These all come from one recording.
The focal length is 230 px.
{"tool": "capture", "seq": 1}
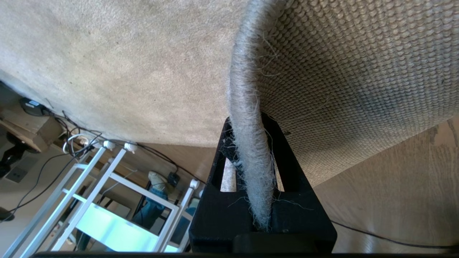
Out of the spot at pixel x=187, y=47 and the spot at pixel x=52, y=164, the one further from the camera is the spot at pixel x=52, y=164.
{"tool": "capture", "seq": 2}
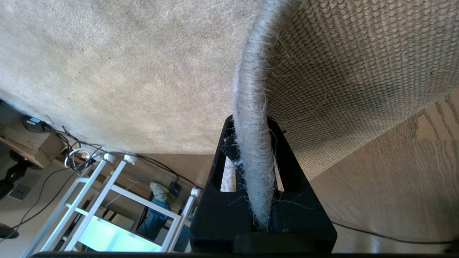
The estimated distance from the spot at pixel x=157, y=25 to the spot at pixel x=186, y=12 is 6 centimeters.
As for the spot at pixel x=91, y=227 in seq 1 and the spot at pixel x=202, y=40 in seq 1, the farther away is the spot at pixel x=91, y=227 in seq 1.
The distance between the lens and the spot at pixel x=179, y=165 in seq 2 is 96 centimeters.
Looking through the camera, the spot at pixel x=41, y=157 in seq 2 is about 129 centimeters away.
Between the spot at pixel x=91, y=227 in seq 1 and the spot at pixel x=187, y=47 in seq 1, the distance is 138 centimeters.
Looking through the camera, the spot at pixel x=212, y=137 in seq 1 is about 64 centimeters away.
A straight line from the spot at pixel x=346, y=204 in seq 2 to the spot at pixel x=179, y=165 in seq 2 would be 62 centimeters long.
